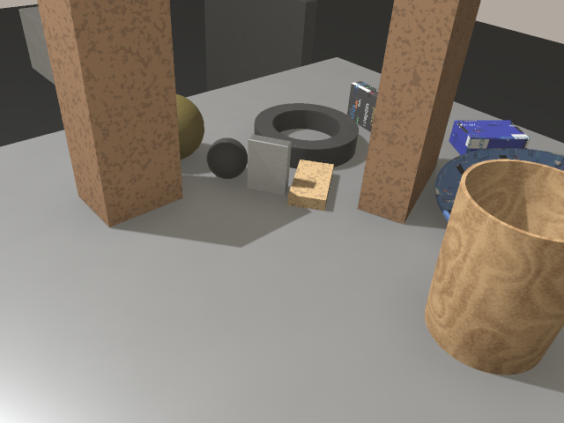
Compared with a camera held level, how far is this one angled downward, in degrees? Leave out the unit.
35
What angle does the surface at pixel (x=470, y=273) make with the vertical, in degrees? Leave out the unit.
1
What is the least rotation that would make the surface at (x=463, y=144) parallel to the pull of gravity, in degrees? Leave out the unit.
0
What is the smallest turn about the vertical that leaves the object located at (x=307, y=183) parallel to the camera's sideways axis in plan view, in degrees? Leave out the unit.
79
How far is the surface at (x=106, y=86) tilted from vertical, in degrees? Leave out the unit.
0
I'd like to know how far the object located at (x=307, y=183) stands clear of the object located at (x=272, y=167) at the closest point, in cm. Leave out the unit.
0.4
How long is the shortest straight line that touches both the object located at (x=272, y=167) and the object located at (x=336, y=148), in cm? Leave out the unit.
4.3
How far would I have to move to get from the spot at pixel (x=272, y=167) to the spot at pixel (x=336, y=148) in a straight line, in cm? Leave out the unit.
8.6
